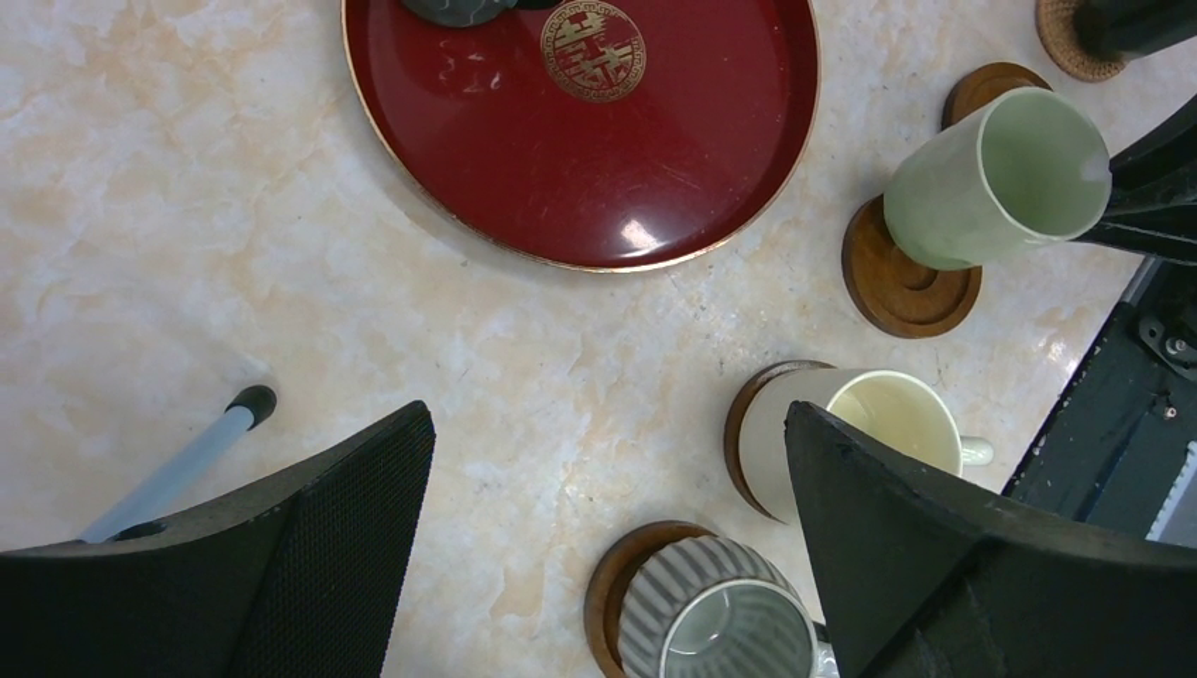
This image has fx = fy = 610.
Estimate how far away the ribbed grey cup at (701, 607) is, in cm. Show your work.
True size: about 9.4 cm
Edges: (623, 607), (802, 607)
Size in pixels = 802 - 623 = 179 px
Depth = focal length * true size / size in pixels = 610 * 9.4 / 179 = 32.0 cm
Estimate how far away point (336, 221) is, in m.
0.358
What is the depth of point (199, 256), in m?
0.340
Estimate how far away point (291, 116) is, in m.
0.357
